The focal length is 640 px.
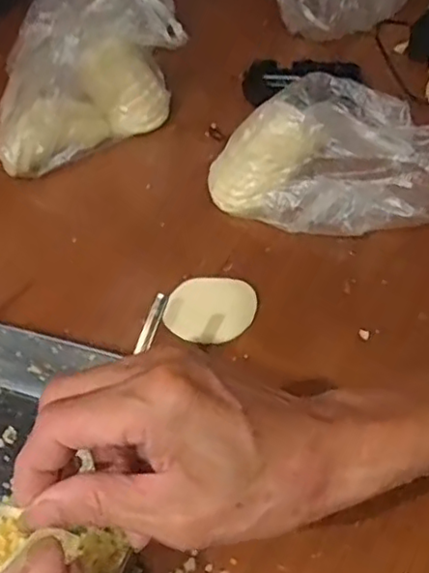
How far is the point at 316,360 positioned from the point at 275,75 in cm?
33.5

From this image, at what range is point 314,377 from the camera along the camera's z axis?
0.416m

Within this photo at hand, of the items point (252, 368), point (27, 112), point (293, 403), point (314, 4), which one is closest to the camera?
point (293, 403)

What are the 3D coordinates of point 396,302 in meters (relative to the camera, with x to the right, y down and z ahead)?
(0.131, 0.012, 0.452)

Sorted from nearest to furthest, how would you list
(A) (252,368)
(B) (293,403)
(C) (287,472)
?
(C) (287,472) → (B) (293,403) → (A) (252,368)

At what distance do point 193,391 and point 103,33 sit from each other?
0.430 meters

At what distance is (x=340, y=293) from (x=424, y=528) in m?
0.185

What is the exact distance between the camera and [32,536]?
0.260 meters

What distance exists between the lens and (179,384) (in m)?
0.245

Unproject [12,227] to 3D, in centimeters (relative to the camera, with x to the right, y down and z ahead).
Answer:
(-18.8, -5.4, 62.5)

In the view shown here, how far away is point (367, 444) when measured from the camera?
0.266 meters

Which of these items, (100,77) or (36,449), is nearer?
(36,449)

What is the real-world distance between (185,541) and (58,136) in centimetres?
43.7

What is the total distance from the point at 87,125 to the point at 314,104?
0.240 m

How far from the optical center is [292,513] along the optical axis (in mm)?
254

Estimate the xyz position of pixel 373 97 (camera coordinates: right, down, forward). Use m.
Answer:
(0.140, -0.165, 0.559)

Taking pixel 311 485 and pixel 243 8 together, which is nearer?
pixel 311 485

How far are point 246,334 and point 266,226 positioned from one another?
0.355ft

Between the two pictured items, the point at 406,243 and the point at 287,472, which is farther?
the point at 406,243

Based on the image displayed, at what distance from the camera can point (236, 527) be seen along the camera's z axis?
9.78 inches

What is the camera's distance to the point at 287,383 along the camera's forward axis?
0.418 meters

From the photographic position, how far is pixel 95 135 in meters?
0.645

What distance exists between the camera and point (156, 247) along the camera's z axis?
632 millimetres
